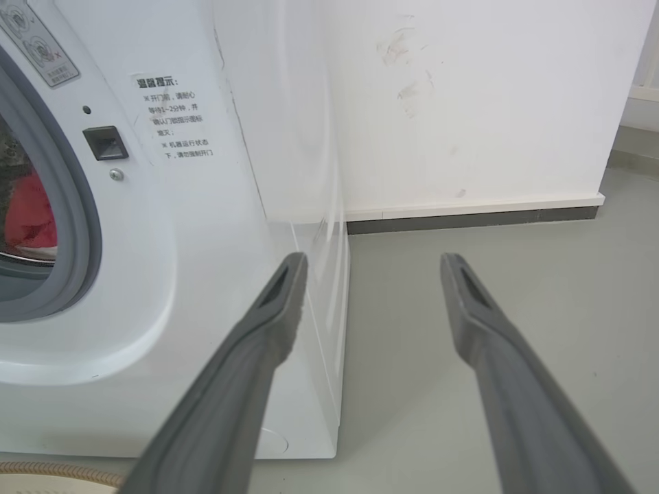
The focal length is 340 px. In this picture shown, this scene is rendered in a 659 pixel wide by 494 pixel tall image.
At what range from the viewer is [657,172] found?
0.974 metres

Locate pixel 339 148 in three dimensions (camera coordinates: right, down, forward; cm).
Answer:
(2.5, -24.6, 84.0)

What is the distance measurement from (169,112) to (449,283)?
0.614ft

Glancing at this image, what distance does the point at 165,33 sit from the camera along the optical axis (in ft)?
0.585

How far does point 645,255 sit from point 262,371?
101.0cm

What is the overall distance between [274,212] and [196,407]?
0.207 m

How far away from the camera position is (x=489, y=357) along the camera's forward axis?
0.074m

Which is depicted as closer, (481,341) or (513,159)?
(481,341)

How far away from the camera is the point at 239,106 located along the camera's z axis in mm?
207

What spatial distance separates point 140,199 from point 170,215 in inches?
1.43

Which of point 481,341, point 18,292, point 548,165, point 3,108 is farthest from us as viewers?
point 548,165

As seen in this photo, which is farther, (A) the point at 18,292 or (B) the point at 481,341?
(A) the point at 18,292

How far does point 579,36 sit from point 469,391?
0.747m

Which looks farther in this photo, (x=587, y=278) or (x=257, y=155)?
(x=587, y=278)

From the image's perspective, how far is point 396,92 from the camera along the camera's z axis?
74.8 centimetres

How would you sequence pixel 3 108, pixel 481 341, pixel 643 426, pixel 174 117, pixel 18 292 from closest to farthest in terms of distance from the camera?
pixel 481 341
pixel 174 117
pixel 3 108
pixel 18 292
pixel 643 426

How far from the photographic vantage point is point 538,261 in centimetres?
76.7

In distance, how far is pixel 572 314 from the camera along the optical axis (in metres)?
0.629

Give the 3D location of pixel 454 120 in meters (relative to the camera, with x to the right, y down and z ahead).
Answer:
(0.293, -0.299, 0.761)

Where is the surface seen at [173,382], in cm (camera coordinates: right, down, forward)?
(-16.6, 14.5, 37.7)

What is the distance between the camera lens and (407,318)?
27.46 inches

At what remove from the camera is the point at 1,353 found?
408mm

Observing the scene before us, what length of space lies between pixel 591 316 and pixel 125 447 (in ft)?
2.736
